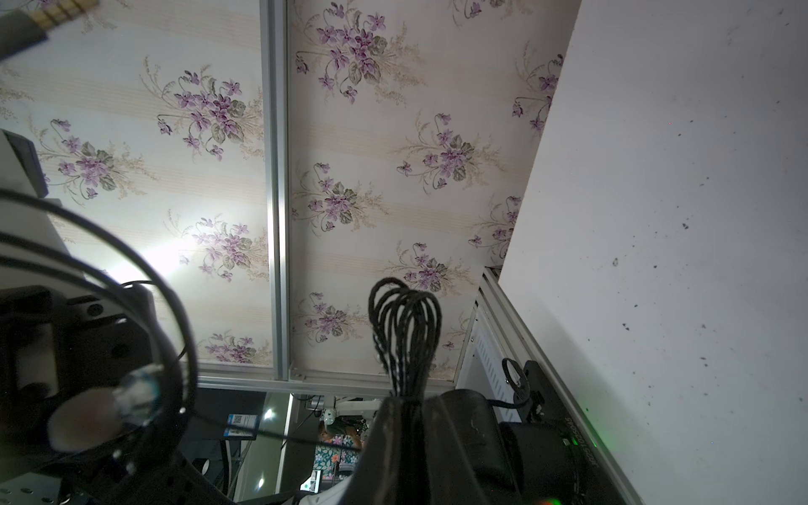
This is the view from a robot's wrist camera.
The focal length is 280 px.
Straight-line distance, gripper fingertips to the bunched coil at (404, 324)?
That's about 2.7 centimeters.
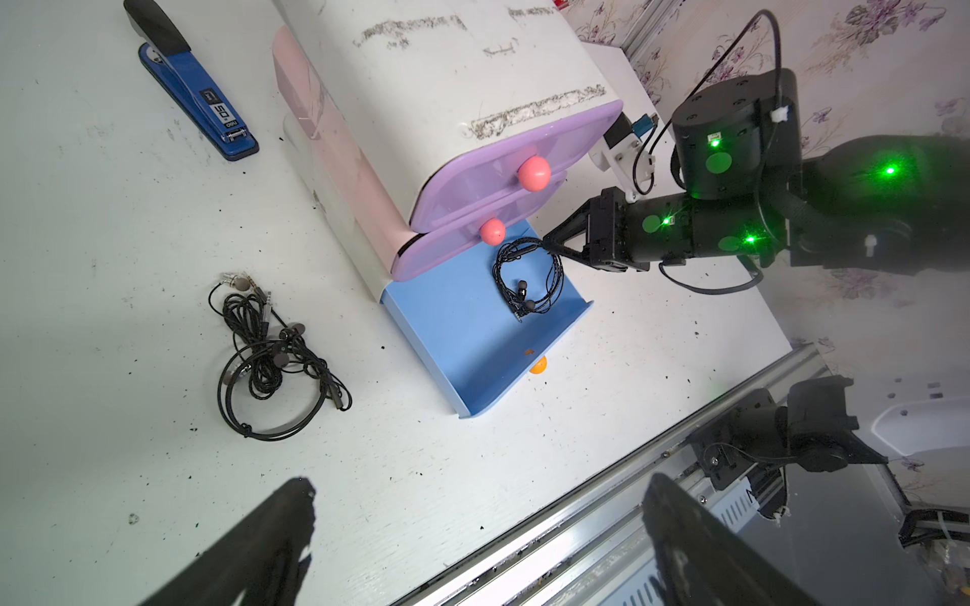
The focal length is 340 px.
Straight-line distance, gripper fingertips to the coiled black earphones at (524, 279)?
That's about 35.8 centimeters.
